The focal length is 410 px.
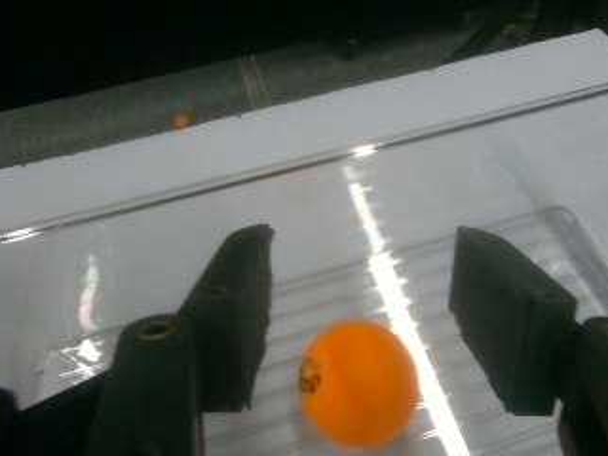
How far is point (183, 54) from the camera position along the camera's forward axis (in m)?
1.167

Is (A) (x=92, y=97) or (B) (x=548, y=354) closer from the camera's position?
(B) (x=548, y=354)

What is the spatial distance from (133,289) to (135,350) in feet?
0.435

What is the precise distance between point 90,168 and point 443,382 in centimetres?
21.3

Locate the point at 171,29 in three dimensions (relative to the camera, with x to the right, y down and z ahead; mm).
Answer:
(-345, -521, 1095)

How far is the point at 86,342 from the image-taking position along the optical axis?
0.589ft

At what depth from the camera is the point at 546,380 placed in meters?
0.068

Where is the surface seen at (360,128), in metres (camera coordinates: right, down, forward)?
(0.033, -0.058, 0.238)

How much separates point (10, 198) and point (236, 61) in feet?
3.945

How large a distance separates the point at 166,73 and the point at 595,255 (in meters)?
1.257

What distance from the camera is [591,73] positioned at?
9.71 inches

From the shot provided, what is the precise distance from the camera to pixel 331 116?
244mm

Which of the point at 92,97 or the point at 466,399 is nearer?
the point at 466,399

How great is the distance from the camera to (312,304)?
17.9cm

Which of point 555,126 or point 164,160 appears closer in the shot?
point 555,126

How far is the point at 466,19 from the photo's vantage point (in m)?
1.367

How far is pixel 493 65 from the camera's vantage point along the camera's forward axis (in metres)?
0.257
